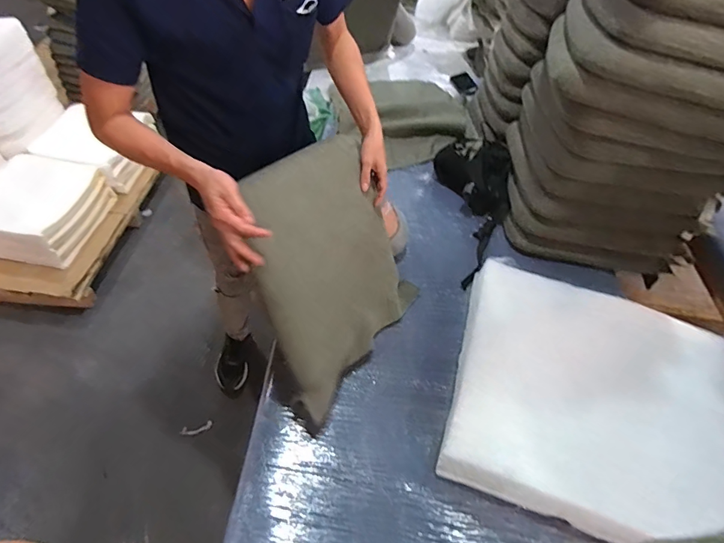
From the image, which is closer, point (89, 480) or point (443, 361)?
point (443, 361)

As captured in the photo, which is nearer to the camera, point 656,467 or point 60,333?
point 656,467

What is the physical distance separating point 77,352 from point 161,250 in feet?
1.880

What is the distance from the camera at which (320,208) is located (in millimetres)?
844

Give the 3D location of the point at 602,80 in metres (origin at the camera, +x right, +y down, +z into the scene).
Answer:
(0.483, -0.387, 0.915)

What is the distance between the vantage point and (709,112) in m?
0.929

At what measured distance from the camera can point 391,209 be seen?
3.689ft

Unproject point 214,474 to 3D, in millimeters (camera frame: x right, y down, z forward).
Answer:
(-482, 659, 1345)

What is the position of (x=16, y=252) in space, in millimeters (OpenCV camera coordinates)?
(-1350, -74, 1544)

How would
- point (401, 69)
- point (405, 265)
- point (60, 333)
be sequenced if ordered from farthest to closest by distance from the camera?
point (401, 69)
point (60, 333)
point (405, 265)

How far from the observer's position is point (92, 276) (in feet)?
5.378

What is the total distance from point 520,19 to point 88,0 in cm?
127.9

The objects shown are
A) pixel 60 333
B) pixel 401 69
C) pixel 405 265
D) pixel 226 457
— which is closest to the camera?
pixel 405 265

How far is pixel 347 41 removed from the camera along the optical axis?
3.063 ft

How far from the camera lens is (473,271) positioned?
1203 millimetres

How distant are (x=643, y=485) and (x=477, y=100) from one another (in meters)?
1.455

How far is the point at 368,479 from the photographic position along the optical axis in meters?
0.803

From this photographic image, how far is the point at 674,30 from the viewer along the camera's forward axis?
2.731 feet

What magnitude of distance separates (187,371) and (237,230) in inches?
43.97

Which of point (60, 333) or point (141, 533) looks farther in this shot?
point (60, 333)

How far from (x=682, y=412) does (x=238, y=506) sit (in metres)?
0.875

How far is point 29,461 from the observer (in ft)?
4.365

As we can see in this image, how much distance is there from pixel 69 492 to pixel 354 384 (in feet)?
3.556
